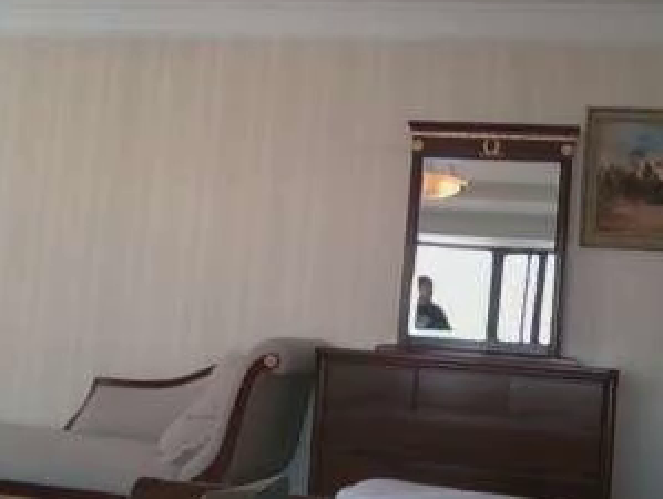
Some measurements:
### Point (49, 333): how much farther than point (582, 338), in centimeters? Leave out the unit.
68

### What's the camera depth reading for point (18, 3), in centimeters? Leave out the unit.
454

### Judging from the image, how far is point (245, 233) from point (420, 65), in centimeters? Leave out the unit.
111

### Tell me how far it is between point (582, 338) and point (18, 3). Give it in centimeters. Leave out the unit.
315

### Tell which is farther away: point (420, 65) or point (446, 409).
point (420, 65)

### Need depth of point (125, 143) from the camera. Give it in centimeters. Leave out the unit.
431

